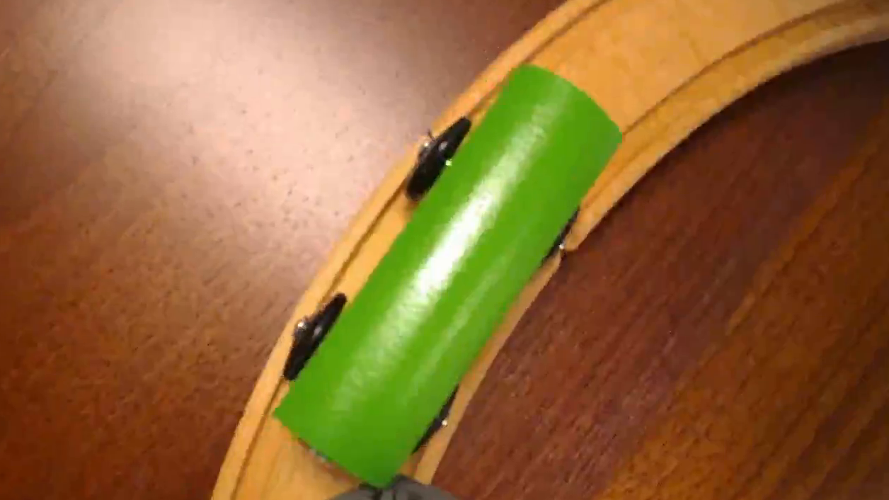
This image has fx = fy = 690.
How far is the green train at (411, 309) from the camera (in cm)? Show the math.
Actual span ≈ 7.7 cm
Endpoints: (319, 453), (562, 78)
Apparent span = sqrt((562 - 319)^2 + (453 - 78)^2) = 447 px
Depth = focal length * actual span / apparent span = 690 * 7.7 / 447 = 11.9 cm
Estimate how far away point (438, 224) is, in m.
0.119
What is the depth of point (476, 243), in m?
0.117
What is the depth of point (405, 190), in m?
0.142
